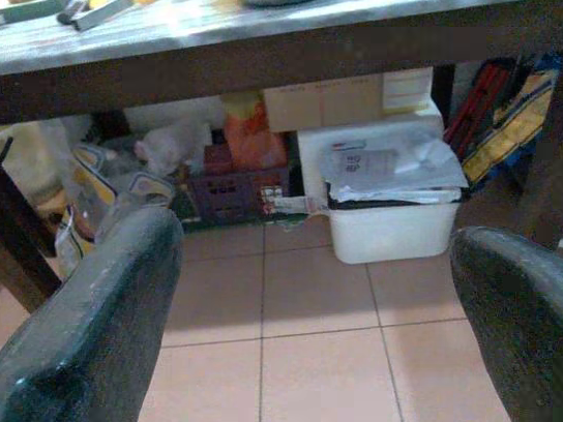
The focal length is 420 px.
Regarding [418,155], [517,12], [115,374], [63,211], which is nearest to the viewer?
[115,374]

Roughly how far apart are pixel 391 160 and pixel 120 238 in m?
0.967

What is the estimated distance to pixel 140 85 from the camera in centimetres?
56.8

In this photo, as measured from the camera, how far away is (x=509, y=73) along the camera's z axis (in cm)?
110.3

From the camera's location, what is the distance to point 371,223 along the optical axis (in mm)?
997

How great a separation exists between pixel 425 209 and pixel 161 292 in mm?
936

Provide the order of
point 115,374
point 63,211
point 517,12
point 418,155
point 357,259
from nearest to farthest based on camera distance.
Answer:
1. point 115,374
2. point 517,12
3. point 418,155
4. point 357,259
5. point 63,211

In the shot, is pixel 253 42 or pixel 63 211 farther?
pixel 63 211

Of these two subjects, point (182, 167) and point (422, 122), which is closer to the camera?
point (422, 122)

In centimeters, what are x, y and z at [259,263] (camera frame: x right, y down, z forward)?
(-6.0, 14.6, 118.1)

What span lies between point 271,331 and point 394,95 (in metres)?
0.683

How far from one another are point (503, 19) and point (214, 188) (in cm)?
88.1

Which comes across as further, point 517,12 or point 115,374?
point 517,12

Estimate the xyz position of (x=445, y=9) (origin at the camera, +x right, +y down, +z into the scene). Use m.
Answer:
(0.191, -0.234, 0.479)

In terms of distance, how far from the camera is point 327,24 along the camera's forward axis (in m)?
0.489

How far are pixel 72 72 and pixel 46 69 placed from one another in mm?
34

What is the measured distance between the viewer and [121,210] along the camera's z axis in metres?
1.053

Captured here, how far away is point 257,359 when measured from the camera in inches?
37.74

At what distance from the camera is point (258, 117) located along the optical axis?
3.702 ft

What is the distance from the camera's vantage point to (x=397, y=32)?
516mm

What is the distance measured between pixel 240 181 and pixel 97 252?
114.8 cm

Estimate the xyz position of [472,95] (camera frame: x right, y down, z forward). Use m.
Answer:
(0.572, -0.345, 1.233)

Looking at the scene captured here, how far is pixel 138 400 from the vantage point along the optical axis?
78 mm
